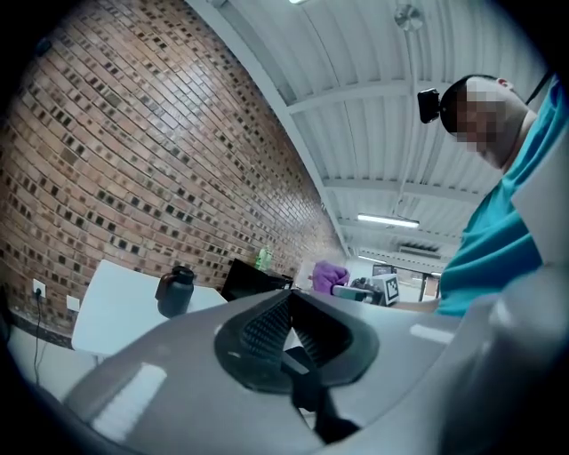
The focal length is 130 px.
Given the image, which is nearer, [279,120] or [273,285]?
[273,285]

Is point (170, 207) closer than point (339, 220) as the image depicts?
Yes

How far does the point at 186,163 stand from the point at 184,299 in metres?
0.745

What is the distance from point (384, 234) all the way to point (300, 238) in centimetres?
266.5

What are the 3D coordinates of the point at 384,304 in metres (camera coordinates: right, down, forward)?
(0.225, 0.183, 0.245)

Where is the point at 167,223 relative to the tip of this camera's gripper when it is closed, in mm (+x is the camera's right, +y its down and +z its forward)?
(-711, -65, 528)

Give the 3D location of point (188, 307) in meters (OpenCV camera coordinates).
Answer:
(-0.510, 0.430, 0.542)

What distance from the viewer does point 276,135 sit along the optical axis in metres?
1.226

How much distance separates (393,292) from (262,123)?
4.724 ft

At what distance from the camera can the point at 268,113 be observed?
3.513ft

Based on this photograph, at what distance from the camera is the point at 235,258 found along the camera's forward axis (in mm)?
1086

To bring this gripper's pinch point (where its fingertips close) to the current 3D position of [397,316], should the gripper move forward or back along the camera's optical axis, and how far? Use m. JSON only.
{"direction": "back", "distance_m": 0.058}

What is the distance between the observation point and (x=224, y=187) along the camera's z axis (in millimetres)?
909

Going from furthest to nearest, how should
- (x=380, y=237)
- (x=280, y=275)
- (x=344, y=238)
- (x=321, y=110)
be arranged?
(x=344, y=238) > (x=380, y=237) > (x=321, y=110) > (x=280, y=275)

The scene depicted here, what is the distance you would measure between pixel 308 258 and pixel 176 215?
6.748 ft

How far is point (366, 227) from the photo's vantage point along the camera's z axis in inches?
129.80

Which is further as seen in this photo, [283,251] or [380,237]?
[380,237]

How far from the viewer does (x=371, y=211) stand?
281.4cm

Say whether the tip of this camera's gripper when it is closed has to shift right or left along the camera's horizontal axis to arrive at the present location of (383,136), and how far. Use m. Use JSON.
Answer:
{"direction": "right", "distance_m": 1.184}

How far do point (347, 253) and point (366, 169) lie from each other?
381.3 centimetres

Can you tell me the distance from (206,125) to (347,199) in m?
2.821

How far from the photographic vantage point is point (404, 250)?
3356 mm

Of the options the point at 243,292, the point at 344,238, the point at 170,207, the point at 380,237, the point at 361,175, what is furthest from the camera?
the point at 344,238

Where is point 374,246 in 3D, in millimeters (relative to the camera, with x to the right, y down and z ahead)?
(3198, 776, 4386)

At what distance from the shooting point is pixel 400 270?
442.9cm

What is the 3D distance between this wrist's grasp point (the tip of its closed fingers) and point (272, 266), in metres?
1.490

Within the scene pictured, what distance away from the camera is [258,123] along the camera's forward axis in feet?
3.337
